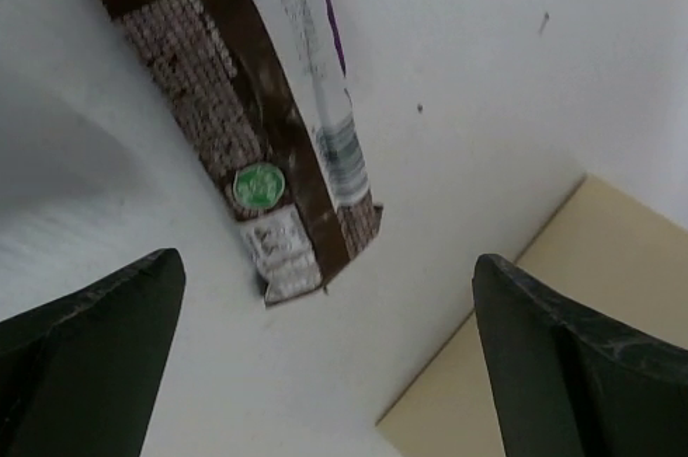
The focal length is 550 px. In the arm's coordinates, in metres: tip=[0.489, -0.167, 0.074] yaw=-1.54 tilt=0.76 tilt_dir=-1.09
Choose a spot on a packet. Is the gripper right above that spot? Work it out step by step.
Packet: at (222, 6)
Spot straight below the gripper: (249, 202)
Gap right in the image ≈ 0.000 m
Gap up in the image ≈ 0.060 m
Image right, in the arm's axes = (cos(yaw), sin(yaw)) = (cos(-1.54), sin(-1.54)) = (0.031, -1.000)
Image up, in the arm's axes = (-sin(yaw), cos(yaw)) = (1.000, 0.031)
Move = gap right * image right + gap up * image up = 0.000 * (0.031, -1.000) + 0.060 * (1.000, 0.031) = (0.060, 0.002) m
Goal = tip + move = (0.489, -0.167) + (0.060, 0.002) = (0.549, -0.165) m
Length of the move = sqrt(0.060^2 + 0.002^2) = 0.060 m
Lined up (within 0.02 m)? 0.060 >= 0.02, so no
